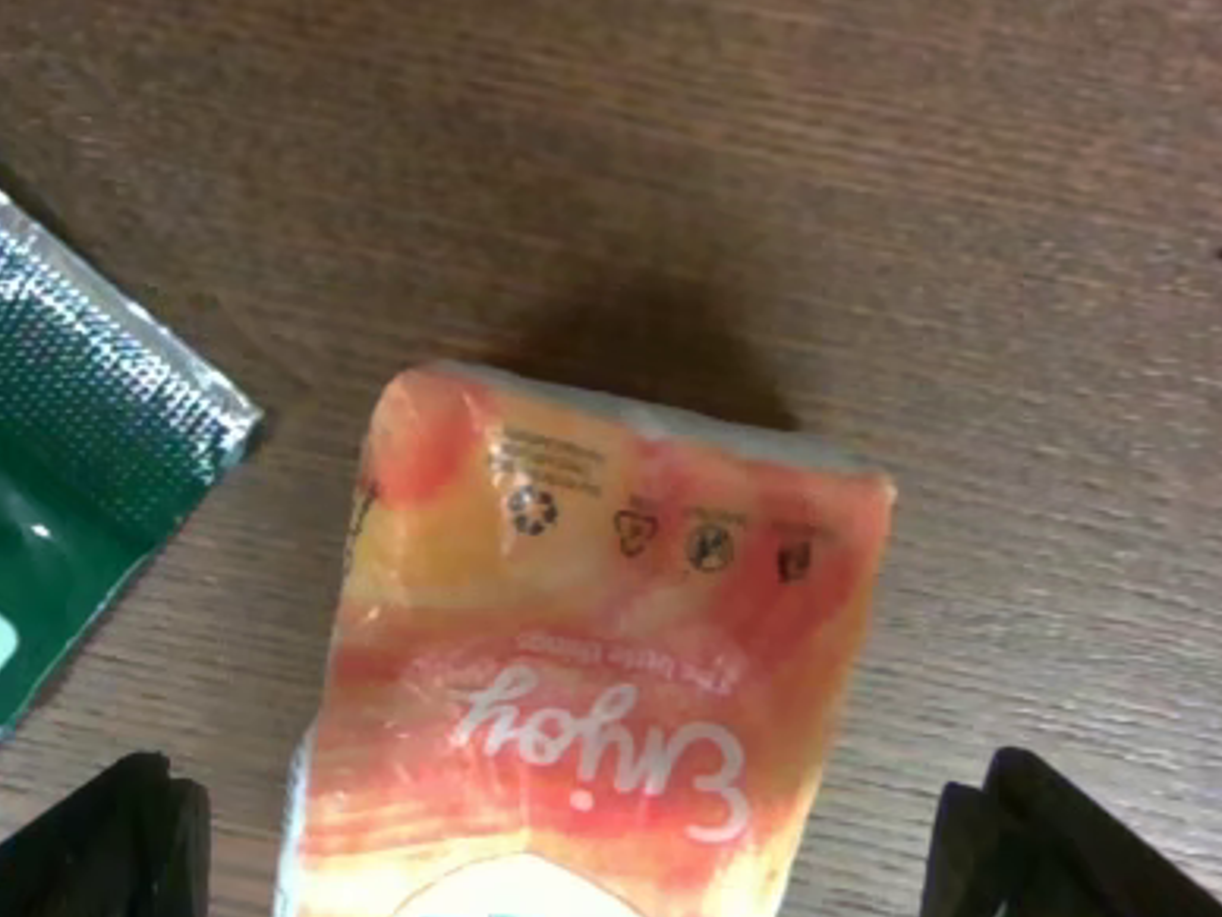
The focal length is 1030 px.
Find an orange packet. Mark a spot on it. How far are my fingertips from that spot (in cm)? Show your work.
Where the fingertips would meet: pixel (508, 819), depth ~ 9.5 cm
Orange packet: pixel (615, 553), depth ~ 9.7 cm
Forward = object depth - fingertip depth = 9.7 - 9.5 = 0.2 cm
Right of the fingertips ~ 1.0 cm
Down from the fingertips ~ -2.5 cm
Total distance = sqrt(forward**2 + right**2 + down**2) = sqrt(0.2**2 + 1.0**2 + (-2.5)**2) = 2.7 cm
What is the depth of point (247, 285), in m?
0.127
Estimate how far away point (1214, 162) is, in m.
0.115
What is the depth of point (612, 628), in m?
0.098
